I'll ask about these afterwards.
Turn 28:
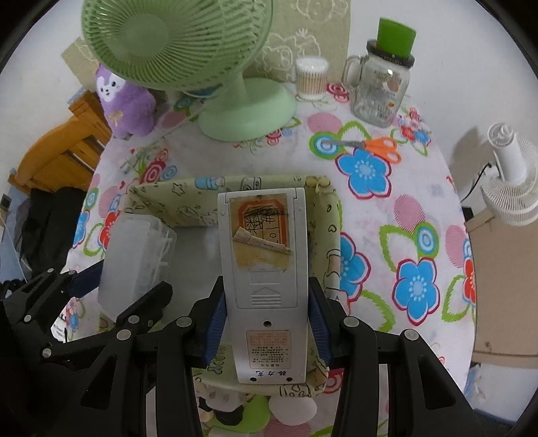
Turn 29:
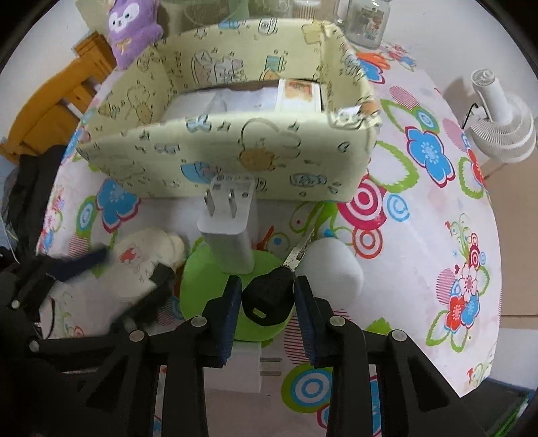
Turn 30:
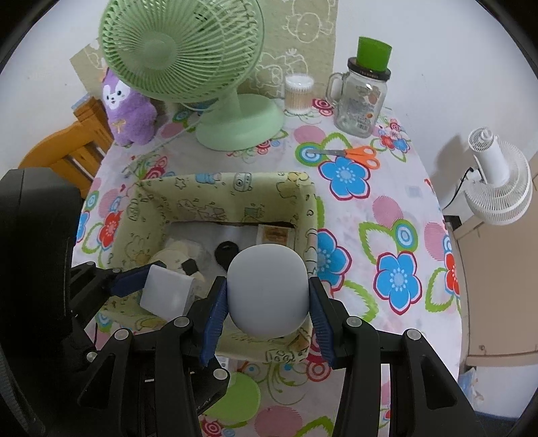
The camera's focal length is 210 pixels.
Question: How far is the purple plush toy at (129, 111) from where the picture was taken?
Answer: 29.9 cm

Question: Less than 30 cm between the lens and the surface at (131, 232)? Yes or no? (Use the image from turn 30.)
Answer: Yes

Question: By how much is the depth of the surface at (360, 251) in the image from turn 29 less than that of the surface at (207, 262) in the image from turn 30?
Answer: 8.6 cm

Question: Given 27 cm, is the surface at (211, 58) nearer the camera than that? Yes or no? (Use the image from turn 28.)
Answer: Yes

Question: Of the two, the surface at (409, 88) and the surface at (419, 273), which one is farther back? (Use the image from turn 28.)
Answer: The surface at (409, 88)

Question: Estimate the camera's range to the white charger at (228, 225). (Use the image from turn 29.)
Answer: 10.7 cm

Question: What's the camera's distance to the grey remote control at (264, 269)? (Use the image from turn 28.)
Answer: 9.9 cm

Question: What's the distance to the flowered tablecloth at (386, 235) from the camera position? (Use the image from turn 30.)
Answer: 25.2 cm

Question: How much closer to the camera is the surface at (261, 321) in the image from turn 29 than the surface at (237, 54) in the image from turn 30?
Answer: 4.0 cm

